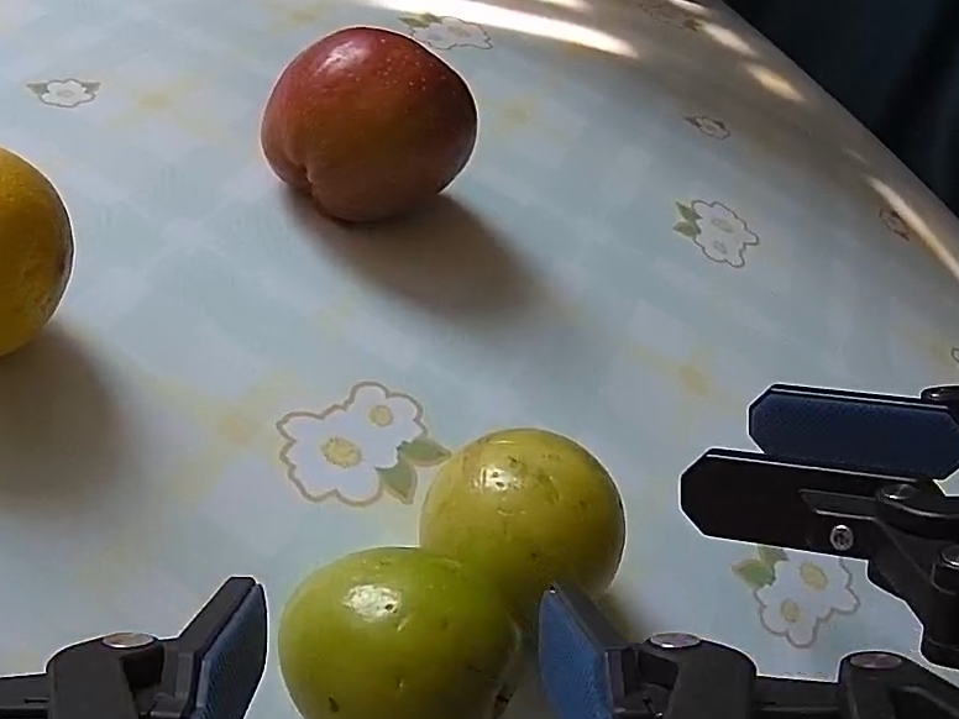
> How far is it from the red apple at pixel (370, 122) over to the green round fruit at pixel (398, 646)? Give it in millimetres.
166mm
> Which is further into the scene, the green round fruit at pixel (398, 646) or the red apple at pixel (370, 122)?
The red apple
> width of the red apple at pixel (370, 122)? Give it in millimetres.
64mm
